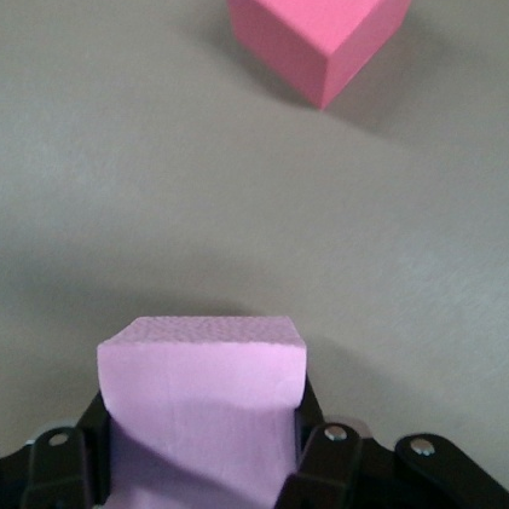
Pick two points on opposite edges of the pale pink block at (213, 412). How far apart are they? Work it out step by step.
True span: about 4.9 cm
Opposite edges: (110, 412), (293, 412)
Span in the image = 293 - 110 = 183 px
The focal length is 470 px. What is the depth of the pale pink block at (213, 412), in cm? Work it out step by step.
Distance from the camera = focal length * true span / span in the image = 470 * 4.9 / 183 = 12.6 cm
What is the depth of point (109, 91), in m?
0.246
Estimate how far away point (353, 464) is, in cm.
10.2
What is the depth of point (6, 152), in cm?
24.8
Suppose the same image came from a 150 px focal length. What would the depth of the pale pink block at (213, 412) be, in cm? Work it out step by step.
Distance from the camera = focal length * true span / span in the image = 150 * 4.9 / 183 = 4.0 cm
